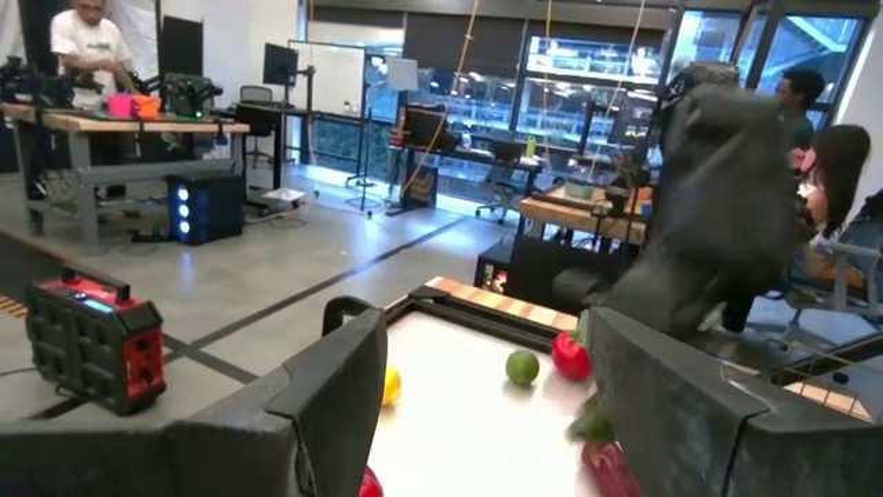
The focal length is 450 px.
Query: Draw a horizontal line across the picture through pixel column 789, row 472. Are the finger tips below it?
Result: no
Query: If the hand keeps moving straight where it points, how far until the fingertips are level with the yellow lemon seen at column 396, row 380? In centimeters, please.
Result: 35.3
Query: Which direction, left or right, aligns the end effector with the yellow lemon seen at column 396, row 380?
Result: left
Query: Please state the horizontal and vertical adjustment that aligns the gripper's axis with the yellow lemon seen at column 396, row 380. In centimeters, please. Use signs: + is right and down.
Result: (-7.0, 27.0)
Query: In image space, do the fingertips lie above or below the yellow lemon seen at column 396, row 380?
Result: above
